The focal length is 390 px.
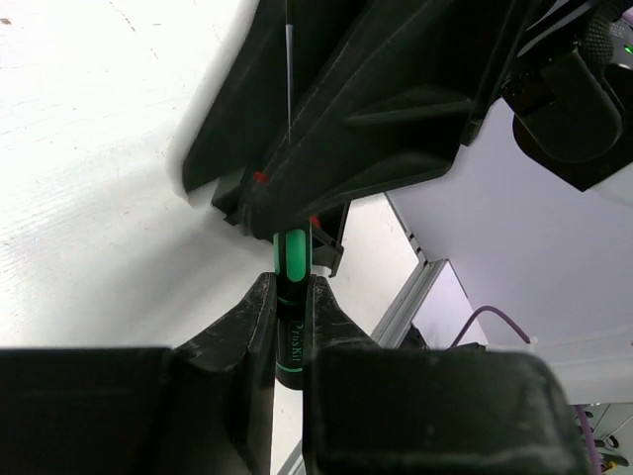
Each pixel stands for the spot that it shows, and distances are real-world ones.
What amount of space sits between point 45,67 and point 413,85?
0.353m

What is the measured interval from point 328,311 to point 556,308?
28.77 inches

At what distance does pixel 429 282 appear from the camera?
691 mm

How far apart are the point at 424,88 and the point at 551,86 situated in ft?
0.275

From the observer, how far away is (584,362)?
34.4 centimetres

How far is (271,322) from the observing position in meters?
0.100

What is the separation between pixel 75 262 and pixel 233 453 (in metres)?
0.304

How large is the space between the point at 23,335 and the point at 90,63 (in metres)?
0.248

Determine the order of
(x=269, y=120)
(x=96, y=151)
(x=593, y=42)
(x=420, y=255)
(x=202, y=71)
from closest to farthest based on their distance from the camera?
1. (x=269, y=120)
2. (x=593, y=42)
3. (x=96, y=151)
4. (x=202, y=71)
5. (x=420, y=255)

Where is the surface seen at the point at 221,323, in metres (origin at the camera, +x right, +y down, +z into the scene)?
(-0.022, 0.020, 0.095)

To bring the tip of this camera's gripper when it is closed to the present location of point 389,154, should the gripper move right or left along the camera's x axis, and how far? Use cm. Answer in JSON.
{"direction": "right", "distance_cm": 3.1}

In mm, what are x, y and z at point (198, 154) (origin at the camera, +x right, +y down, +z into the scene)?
(-29, -22, 101)

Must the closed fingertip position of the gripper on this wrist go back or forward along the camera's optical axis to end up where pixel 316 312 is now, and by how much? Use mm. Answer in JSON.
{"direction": "back", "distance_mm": 47}

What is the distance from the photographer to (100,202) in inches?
13.29

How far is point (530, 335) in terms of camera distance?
739mm

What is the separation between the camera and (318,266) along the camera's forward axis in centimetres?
50.4

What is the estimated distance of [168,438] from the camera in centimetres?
3.9

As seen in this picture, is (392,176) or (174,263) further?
(174,263)

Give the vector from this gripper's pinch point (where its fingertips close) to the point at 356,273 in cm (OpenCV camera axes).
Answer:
(7.3, 3.0, 40.8)

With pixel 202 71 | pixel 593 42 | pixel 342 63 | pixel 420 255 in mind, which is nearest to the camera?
pixel 342 63

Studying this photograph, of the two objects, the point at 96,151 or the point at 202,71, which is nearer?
the point at 96,151

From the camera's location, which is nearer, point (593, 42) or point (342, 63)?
point (342, 63)

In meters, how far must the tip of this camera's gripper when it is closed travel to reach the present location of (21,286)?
0.248

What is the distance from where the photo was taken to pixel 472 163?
629 mm

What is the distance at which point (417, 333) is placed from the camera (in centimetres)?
61.6

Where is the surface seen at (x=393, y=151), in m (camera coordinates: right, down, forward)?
(0.027, -0.029, 0.126)

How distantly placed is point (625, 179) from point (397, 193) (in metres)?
0.527
